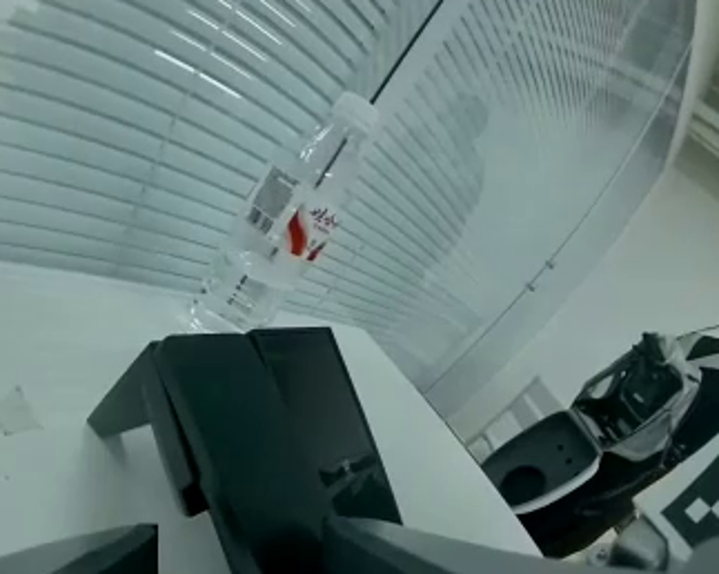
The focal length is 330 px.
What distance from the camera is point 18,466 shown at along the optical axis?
0.286 ft

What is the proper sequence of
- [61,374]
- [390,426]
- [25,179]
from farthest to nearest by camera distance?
[390,426] → [25,179] → [61,374]

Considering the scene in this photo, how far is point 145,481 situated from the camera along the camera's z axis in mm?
135

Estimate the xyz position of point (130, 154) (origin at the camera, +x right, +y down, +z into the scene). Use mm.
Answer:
(-184, -125, 242)

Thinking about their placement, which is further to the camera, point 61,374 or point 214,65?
point 214,65

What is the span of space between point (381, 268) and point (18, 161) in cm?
53.8

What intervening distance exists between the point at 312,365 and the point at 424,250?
1.761 ft

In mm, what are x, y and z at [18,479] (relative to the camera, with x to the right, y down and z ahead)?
(-151, 85, 83)

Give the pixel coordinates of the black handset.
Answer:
[263,532]

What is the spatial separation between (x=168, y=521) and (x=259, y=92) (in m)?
0.357

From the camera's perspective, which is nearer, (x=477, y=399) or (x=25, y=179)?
(x=25, y=179)

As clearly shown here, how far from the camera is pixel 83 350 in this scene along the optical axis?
17.2 cm

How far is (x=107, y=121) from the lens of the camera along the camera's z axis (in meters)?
0.215

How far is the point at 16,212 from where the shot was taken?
0.184 m

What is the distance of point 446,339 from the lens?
1118 millimetres

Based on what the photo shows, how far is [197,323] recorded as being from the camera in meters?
0.254

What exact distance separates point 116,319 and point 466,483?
46.7 cm

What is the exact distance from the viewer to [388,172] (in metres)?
0.485
